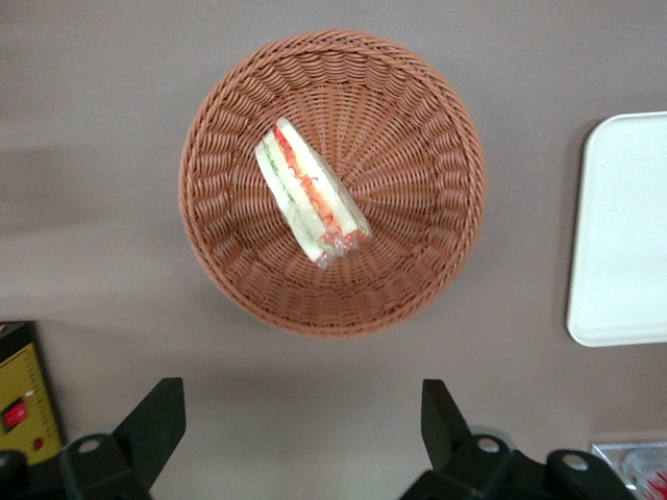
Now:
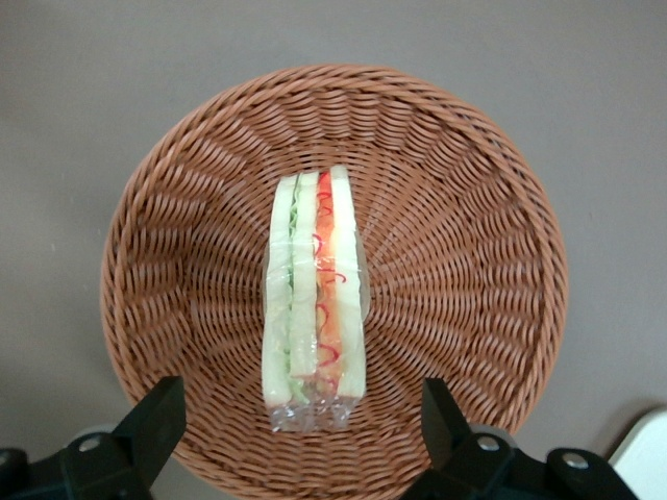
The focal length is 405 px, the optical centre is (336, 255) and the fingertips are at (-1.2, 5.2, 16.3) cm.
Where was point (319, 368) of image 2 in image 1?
[327, 228]
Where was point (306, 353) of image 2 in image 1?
[317, 225]
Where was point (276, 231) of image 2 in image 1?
[269, 179]
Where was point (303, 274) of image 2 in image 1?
[295, 190]
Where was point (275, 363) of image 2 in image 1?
[305, 239]
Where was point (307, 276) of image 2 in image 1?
[297, 190]
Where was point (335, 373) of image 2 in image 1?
[336, 225]
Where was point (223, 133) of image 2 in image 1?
[207, 146]
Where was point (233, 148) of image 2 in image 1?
[218, 151]
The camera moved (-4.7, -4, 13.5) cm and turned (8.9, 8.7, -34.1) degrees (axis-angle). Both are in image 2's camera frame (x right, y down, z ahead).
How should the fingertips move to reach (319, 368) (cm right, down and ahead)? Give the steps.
Same point in image 1: (327, 228)
Lens distortion: small
With the camera's turn undone = (327, 228) rotated by (-8.9, -8.7, 34.1) degrees = (267, 269)
Shift in y = 269 - 368 = -99 px
Pixels from centre = 269 - 255 = 14 px
Depth = (focal length · move down - pixels from centre · move ahead) / shift = (405 · (-4) - 14 · 13.5) / (-99) = (-1620 - 189) / (-99) = -1809 / (-99) = 18.3 cm
Right of the camera = (x - centre x) · depth / focal length = (319 - 336) · 18.3 / 405 = -0.8 cm
Down from the camera = (y - centre y) · depth / focal length = (368 - 255) · 18.3 / 405 = 5.1 cm
From the fingertips = (right, down, depth) - fingertips = (-0.8, 5.1, 18.3) - (-1.2, 5.2, 16.3) = (0.4, -0.1, 2.0) cm
If I closed now, would that point be between the fingertips? no
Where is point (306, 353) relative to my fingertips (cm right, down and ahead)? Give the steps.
Same point in image 1: (317, 225)
Lens distortion: small
With the camera's turn undone = (317, 225) rotated by (-8.9, -8.7, 34.1) degrees = (260, 261)
Shift in y = 261 - 353 = -92 px
Pixels from centre = 261 - 255 = 6 px
Depth = (focal length · move down - pixels from centre · move ahead) / shift = (405 · (-4) - 6 · 13.5) / (-92) = (-1620 - 81) / (-92) = -1701 / (-92) = 18.5 cm
Right of the camera = (x - centre x) · depth / focal length = (306 - 336) · 18.5 / 405 = -1.4 cm
Down from the camera = (y - centre y) · depth / focal length = (353 - 255) · 18.5 / 405 = 4.5 cm
From the fingertips = (right, down, depth) - fingertips = (-1.4, 4.5, 18.5) - (-1.2, 5.2, 16.3) = (-0.2, -0.7, 2.2) cm
If I closed now, would that point be between the fingertips? no
